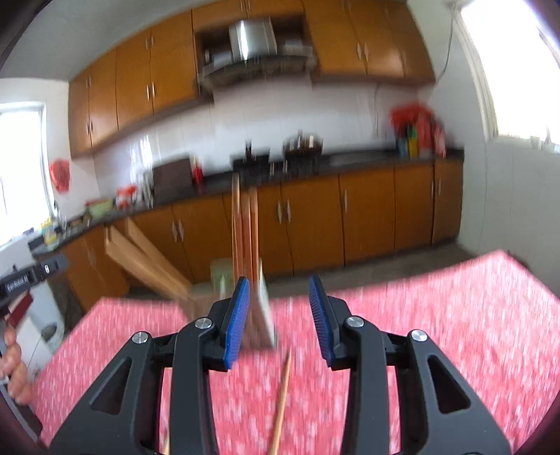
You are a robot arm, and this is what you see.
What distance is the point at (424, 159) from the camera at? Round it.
1.3 metres
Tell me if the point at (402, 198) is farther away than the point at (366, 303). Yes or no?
yes
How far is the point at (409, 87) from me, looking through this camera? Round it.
1.4 metres
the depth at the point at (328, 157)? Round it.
1.8 metres
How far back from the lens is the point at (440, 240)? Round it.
1.5 metres
